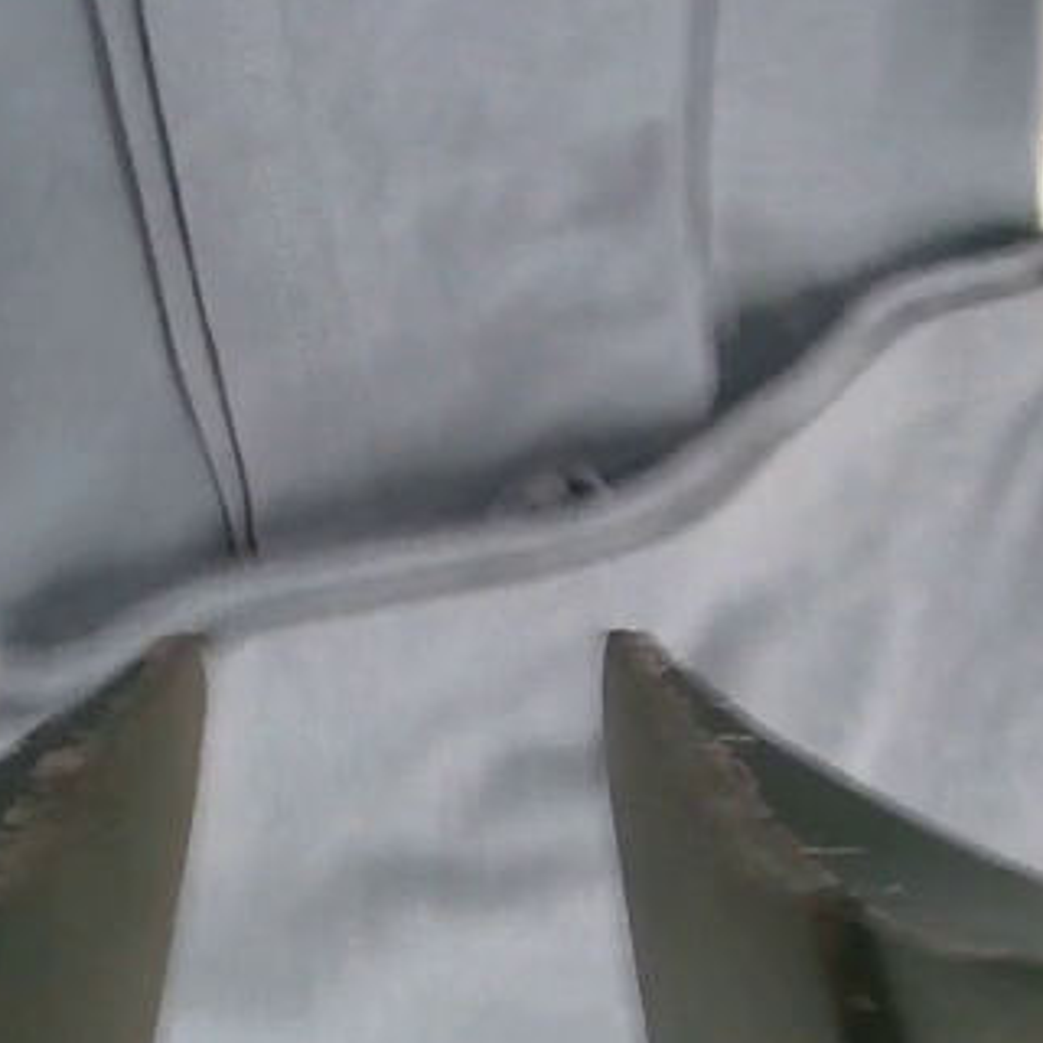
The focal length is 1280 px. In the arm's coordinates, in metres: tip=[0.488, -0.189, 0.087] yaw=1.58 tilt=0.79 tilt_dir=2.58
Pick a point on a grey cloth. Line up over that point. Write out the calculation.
Grey cloth: at (324, 132)
Spot straight below the gripper: (203, 527)
Offset right in the image ≈ 0.024 m
Offset up in the image ≈ 0.062 m
Image right, in the arm's axes = (cos(yaw), sin(yaw)) = (cos(1.58), sin(1.58)) = (-0.009, 1.000)
Image up, in the arm's axes = (-sin(yaw), cos(yaw)) = (-1.000, -0.009)
Move = offset right × image right + offset up × image up = 0.024 × (-0.009, 1.000) + 0.062 × (-1.000, -0.009) = (-0.062, 0.023) m
New position = tip + move = (0.488, -0.189) + (-0.062, 0.023) = (0.426, -0.166) m
Length of the move = √((-0.062)² + 0.023²) = 0.066 m
Lined up to begin with (within 0.02 m)? 0.066 ≥ 0.02, so no
